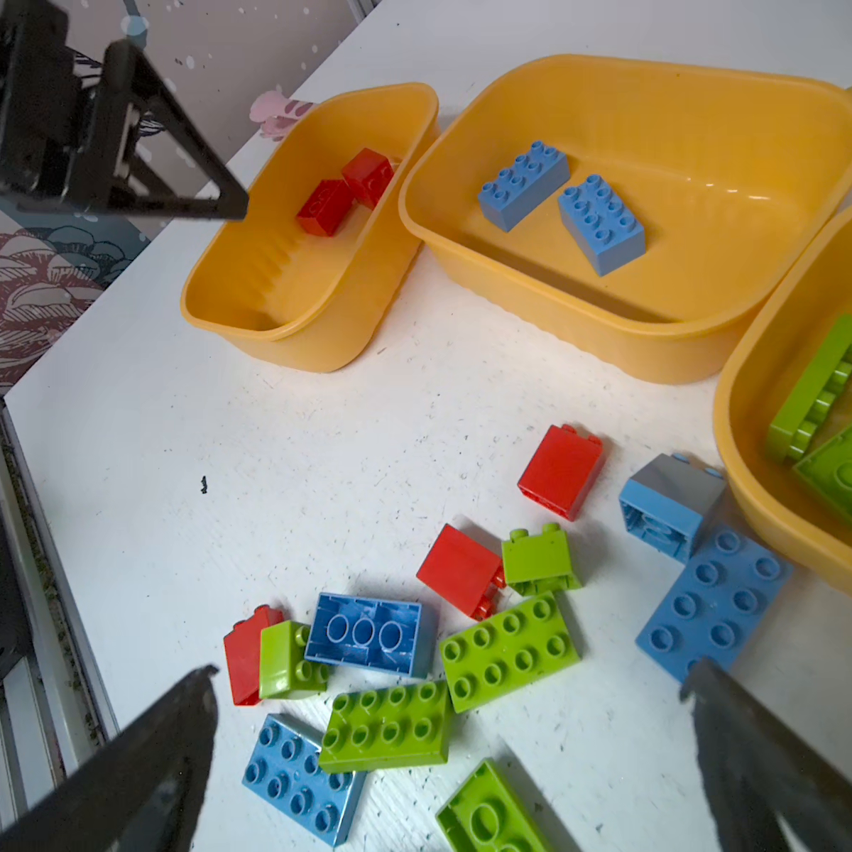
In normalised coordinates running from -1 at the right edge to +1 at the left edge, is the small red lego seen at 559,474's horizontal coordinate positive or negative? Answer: negative
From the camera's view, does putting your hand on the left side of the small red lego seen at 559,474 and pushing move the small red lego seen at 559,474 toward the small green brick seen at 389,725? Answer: no
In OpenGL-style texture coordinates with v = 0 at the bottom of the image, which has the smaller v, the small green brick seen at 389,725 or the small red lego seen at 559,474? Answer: the small green brick
